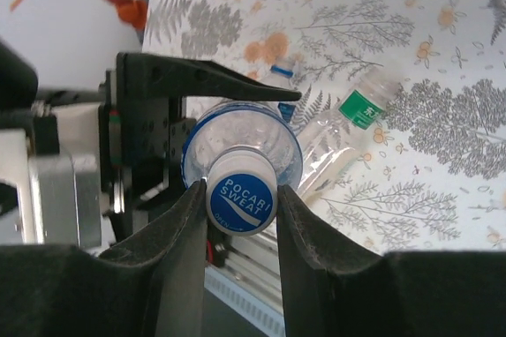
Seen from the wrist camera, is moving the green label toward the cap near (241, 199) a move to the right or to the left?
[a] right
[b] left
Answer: b
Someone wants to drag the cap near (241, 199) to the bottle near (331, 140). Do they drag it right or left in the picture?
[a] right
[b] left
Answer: a
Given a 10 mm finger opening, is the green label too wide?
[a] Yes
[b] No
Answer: a
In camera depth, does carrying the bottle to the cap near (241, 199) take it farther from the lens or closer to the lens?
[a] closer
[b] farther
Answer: a
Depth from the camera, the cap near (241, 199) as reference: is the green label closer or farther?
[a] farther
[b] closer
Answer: a
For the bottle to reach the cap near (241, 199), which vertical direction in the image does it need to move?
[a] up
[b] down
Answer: b
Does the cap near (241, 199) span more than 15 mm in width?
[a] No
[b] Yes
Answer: b
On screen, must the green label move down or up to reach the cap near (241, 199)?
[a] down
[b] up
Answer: a
